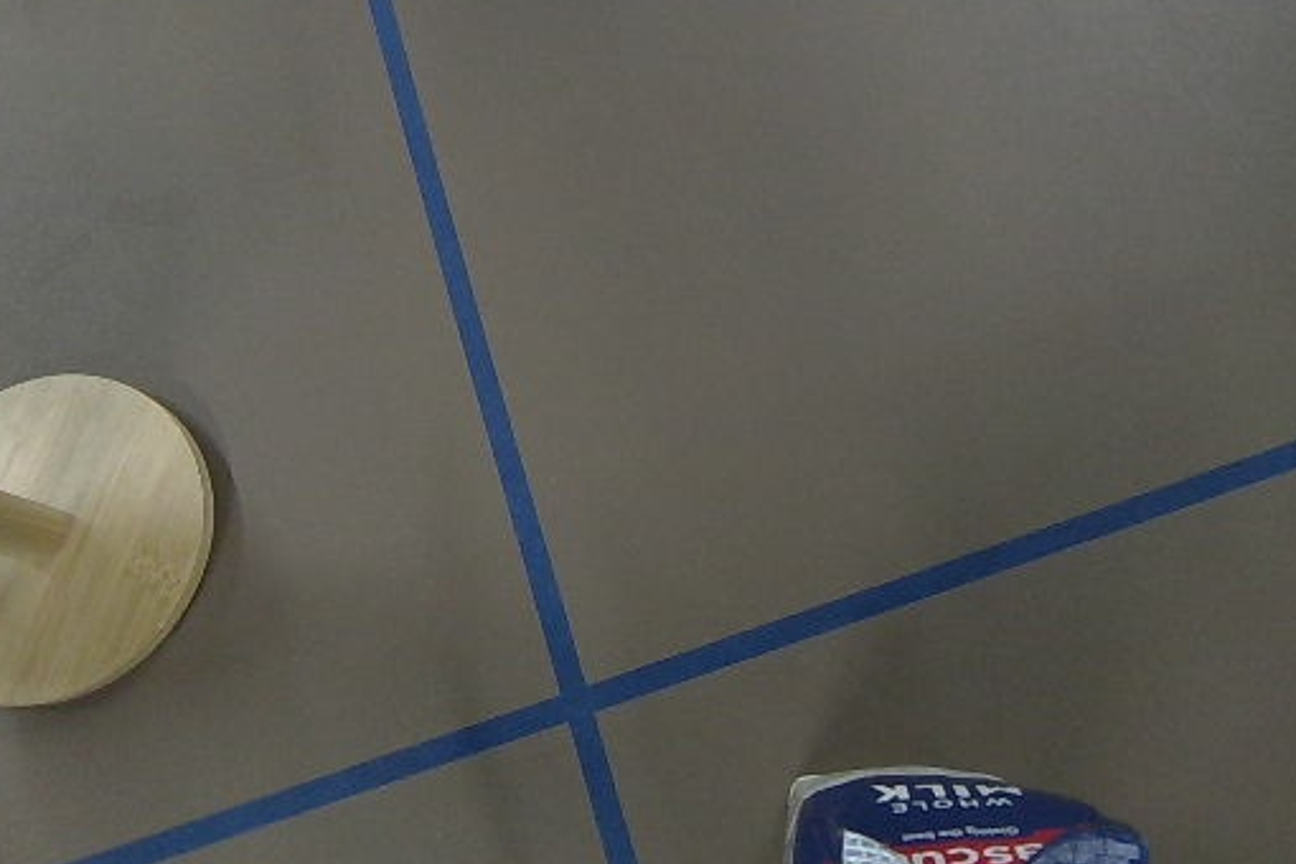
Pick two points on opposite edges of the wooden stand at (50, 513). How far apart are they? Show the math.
Real size ≈ 12.6 cm
Endpoints: (50, 379), (50, 702)
Apparent size = 702 − 379 = 323 px
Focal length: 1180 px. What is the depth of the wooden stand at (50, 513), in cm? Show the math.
Distance from the camera = focal length × real size / apparent size = 1180 × 12.6 / 323 = 46.0 cm
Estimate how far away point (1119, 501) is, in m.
0.451
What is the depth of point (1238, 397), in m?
0.461
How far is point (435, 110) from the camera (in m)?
0.520
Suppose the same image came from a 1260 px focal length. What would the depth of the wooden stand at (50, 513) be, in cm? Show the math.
Distance from the camera = focal length × real size / apparent size = 1260 × 12.6 / 323 = 49.2 cm
